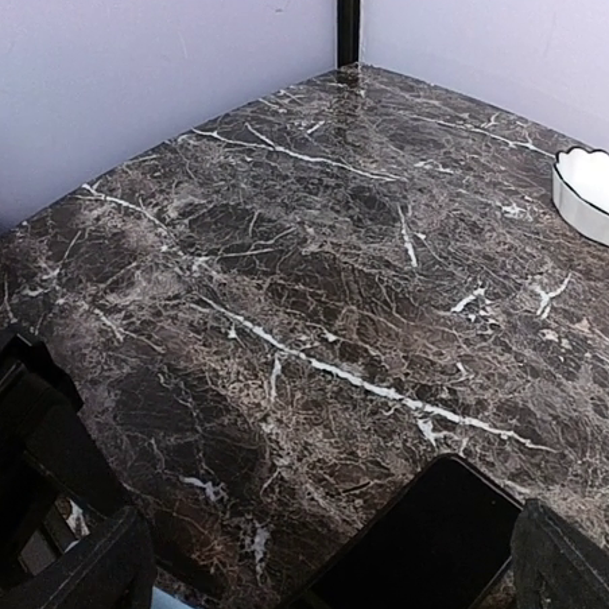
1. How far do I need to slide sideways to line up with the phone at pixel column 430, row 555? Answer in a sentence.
Laterally, the phone at pixel column 430, row 555 lies away from the gripper tips by 2.0 in right.
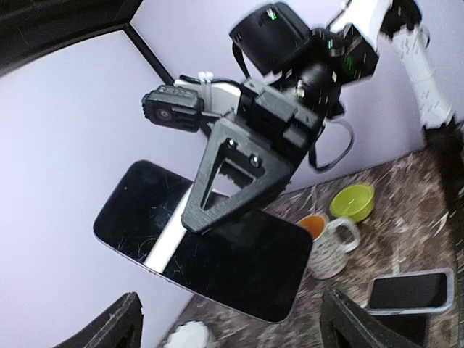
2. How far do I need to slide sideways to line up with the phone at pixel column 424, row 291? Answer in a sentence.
Laterally, the phone at pixel column 424, row 291 lies away from the gripper tips by 12.5 in right.
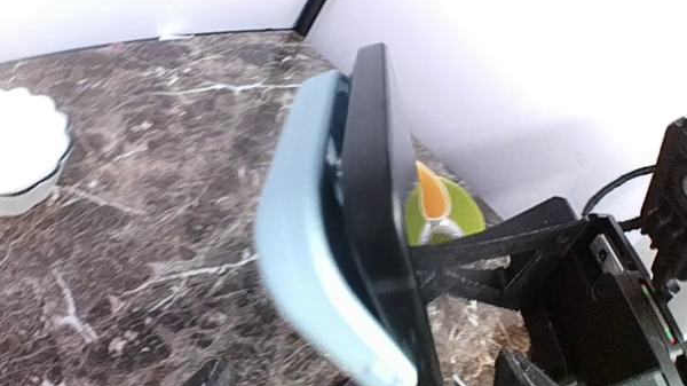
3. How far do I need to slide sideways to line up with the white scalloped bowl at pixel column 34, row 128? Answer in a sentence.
Laterally, the white scalloped bowl at pixel column 34, row 128 lies away from the gripper tips by 12.4 in left.
